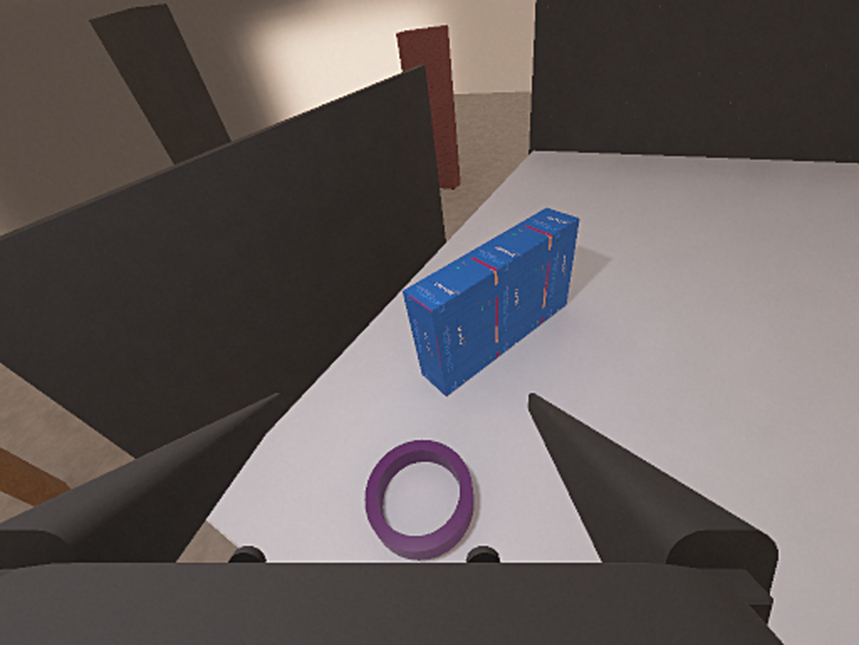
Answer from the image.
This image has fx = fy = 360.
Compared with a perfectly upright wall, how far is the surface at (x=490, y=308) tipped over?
0 degrees.
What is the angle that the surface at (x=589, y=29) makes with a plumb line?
0 degrees.
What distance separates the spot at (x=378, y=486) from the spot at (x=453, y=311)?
17.9 cm.
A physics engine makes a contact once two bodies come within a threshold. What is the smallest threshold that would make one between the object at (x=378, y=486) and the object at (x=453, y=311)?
6.9 cm.
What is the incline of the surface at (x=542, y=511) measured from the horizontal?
0 degrees.
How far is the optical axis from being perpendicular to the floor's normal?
42 degrees.
